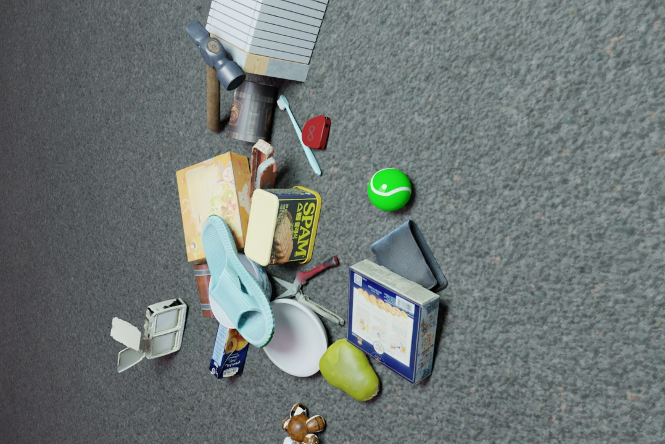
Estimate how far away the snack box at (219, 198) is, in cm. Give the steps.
Edges: (203, 160), (203, 259)
Actual size ≈ 20.1 cm
Size in the image = 259 − 160 = 99 px
Focal length ≈ 570 px
Distance = focal length × actual size ÷ size in the image = 570 × 20.1 ÷ 99 = 115.7 cm
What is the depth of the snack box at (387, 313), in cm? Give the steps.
Edges: (350, 266), (419, 382)
Actual size ≈ 20.5 cm
Size in the image = √((419 − 350)² + (382 − 266)²) = 135 px
Distance = focal length × actual size ÷ size in the image = 570 × 20.5 ÷ 135 = 86.6 cm
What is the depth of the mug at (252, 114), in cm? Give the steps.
Edges: (258, 82), (246, 141)
Actual size ≈ 11.7 cm
Size in the image = √((258 − 246)² + (141 − 82)²) = 60 px
Distance = focal length × actual size ÷ size in the image = 570 × 11.7 ÷ 60 = 111.2 cm
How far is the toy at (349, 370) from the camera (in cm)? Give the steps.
Edges: (325, 351), (378, 391)
Actual size ≈ 11.1 cm
Size in the image = √((378 − 325)² + (391 − 351)²) = 66 px
Distance = focal length × actual size ÷ size in the image = 570 × 11.1 ÷ 66 = 95.9 cm
